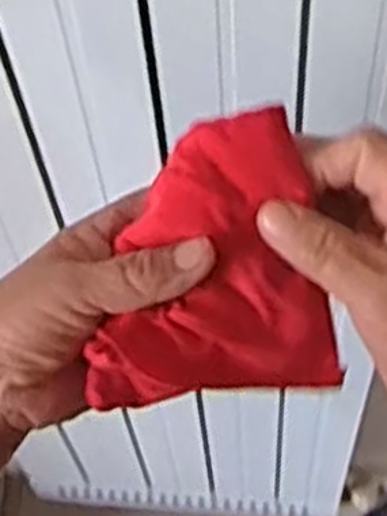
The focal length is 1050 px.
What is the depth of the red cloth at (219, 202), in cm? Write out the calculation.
Edge pixels: (213, 118), (213, 389)
Actual span ≈ 11.6 cm
Span in the image = 389 − 118 = 271 px
Depth = focal length × actual span ÷ span in the image = 1050 × 11.6 ÷ 271 = 44.9 cm
